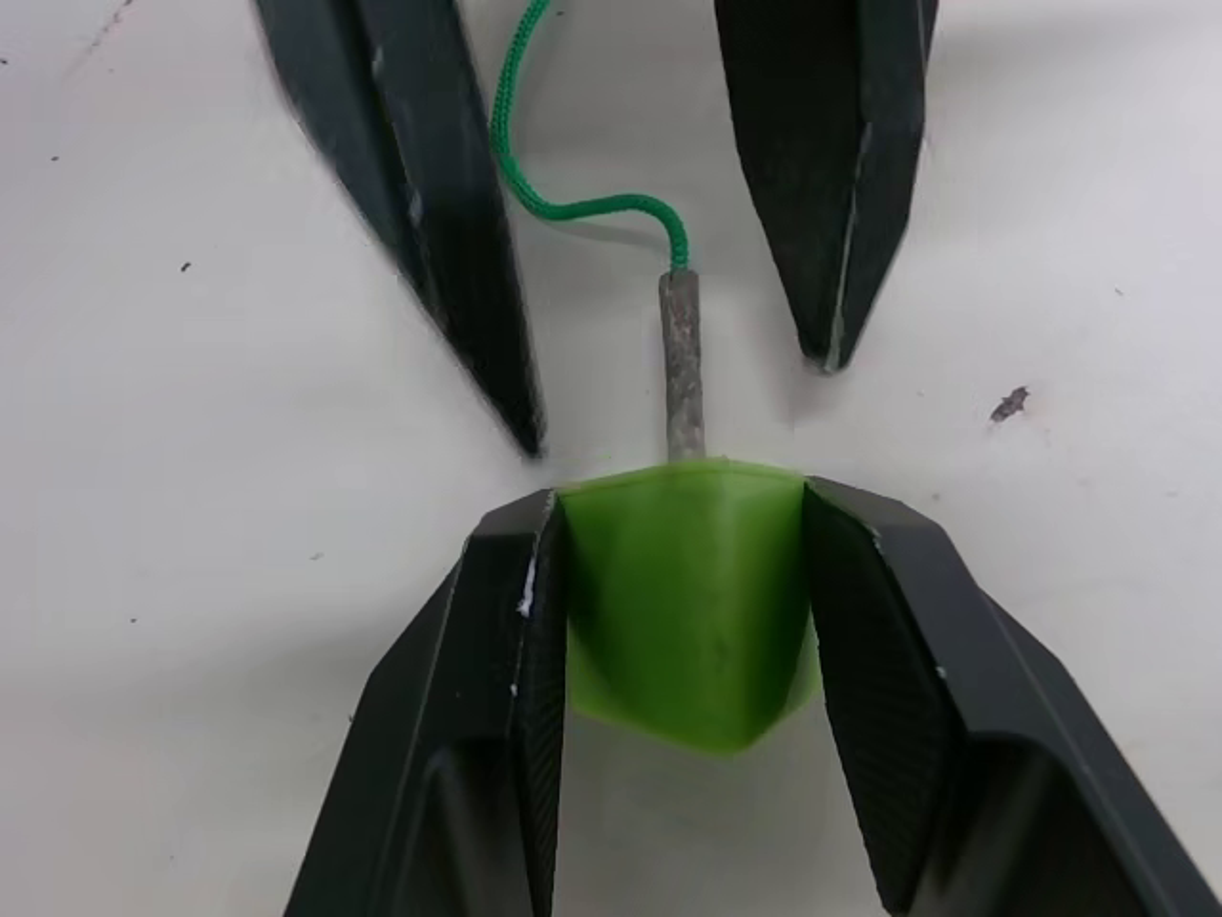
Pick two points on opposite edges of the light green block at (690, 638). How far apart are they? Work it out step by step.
Actual size ≈ 3.1 cm
Endpoints: (679, 463), (698, 749)
Size in pixels = √((698 − 679)² + (749 − 463)²) = 287 px
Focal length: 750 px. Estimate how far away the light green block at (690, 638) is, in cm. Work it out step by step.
Depth = focal length × actual size ÷ size in pixels = 750 × 3.1 ÷ 287 = 8.1 cm
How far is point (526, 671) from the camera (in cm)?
6.5
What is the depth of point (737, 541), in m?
0.08
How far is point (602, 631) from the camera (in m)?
0.09
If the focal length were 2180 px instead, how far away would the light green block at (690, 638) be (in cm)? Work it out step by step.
Depth = focal length × actual size ÷ size in pixels = 2180 × 3.1 ÷ 287 = 23.5 cm
